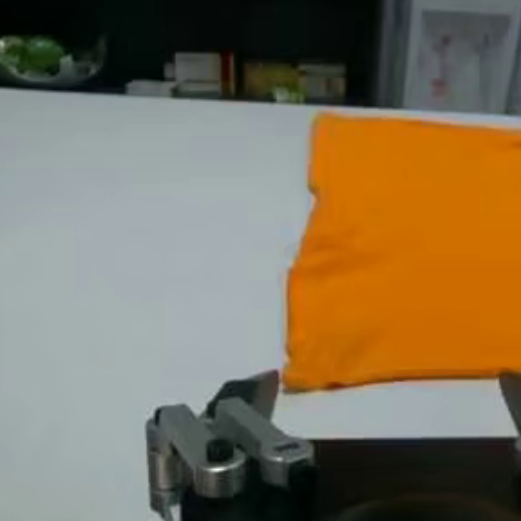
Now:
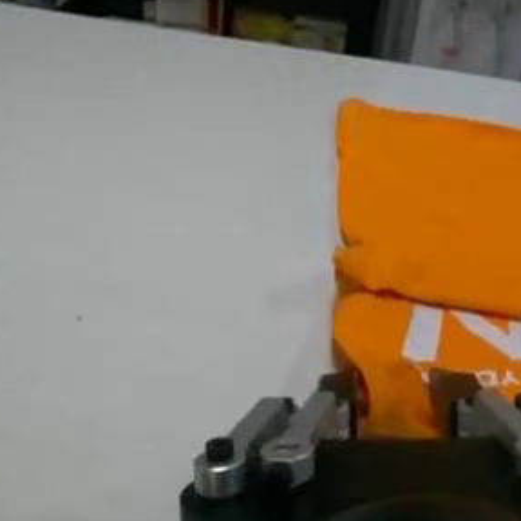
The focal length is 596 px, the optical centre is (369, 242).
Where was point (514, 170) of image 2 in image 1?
[454, 185]
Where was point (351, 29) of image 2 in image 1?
[349, 70]
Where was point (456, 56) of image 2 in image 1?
[445, 87]
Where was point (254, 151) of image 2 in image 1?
[261, 188]
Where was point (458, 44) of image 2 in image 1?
[445, 76]
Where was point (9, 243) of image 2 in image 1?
[108, 259]
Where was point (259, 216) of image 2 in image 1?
[266, 231]
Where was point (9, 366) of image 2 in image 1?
[122, 326]
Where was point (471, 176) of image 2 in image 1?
[419, 192]
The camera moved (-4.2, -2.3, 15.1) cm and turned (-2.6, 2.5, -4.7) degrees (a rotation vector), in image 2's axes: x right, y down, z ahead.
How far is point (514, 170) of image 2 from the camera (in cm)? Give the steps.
In image 1: (454, 185)
Lens distortion: small
With the camera's turn undone = (454, 185) rotated by (2.6, -2.5, 4.7) degrees = (433, 164)
Parallax in x = 433 - 514 = -81 px
Pixels from centre = 433 - 369 = 64 px
Depth = (focal length * move right - pixels from centre * move ahead) / parallax = (596 * (-4.2) - 64 * 15.1) / (-81) = (-2503.2 - 966.4) / (-81) = -3469.6 / (-81) = 42.8 cm
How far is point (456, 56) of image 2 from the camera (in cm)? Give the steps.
In image 1: (445, 87)
Lens distortion: small
With the camera's turn undone = (445, 87) rotated by (2.6, -2.5, 4.7) degrees = (433, 64)
Parallax in x = 433 - 456 = -23 px
Pixels from centre = 433 - 369 = 64 px
Depth = (focal length * move right - pixels from centre * move ahead) / parallax = (596 * (-4.2) - 64 * 15.1) / (-23) = (-2503.2 - 966.4) / (-23) = -3469.6 / (-23) = 150.9 cm
